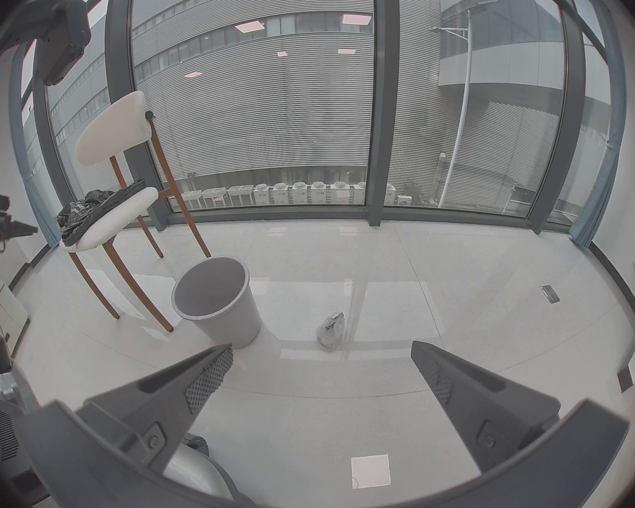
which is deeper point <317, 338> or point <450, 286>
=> point <450, 286>
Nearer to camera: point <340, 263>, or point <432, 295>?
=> point <432, 295>
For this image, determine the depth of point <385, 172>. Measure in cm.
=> 88.2 centimeters
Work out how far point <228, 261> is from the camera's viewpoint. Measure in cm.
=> 56.3 centimeters
